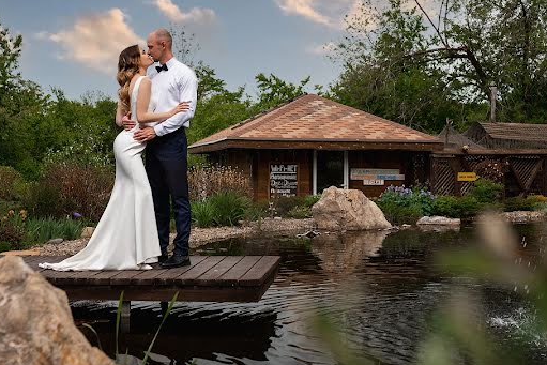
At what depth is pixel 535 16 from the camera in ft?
108

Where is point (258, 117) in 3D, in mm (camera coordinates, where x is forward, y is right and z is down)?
(28662, -582, -2565)

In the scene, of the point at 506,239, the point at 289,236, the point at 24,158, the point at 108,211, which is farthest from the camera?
the point at 24,158

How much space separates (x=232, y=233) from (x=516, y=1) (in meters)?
22.8

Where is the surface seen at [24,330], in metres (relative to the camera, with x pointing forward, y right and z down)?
(2.77, -0.91, 0.54)

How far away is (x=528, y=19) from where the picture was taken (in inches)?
1305

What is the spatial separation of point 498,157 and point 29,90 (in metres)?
18.2

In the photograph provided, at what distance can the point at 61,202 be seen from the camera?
1646cm

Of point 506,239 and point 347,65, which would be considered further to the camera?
point 347,65

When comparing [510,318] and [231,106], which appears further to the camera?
[231,106]

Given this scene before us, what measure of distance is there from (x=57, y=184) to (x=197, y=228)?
330cm

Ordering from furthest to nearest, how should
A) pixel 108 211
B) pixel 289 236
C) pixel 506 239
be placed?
pixel 289 236, pixel 108 211, pixel 506 239

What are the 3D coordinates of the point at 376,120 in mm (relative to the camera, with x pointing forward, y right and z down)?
(28419, 4014, -2426)

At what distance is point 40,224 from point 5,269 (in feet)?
36.2

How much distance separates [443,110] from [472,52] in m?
3.39

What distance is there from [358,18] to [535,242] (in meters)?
25.4

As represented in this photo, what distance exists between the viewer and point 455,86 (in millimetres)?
36333

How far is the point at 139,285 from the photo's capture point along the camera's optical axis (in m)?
6.20

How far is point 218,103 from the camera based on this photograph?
4136cm

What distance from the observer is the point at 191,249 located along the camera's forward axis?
42.2 feet

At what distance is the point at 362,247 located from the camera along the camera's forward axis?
44.2ft

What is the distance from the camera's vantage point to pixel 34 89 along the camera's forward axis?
29.5 m

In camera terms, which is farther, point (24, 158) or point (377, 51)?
point (377, 51)
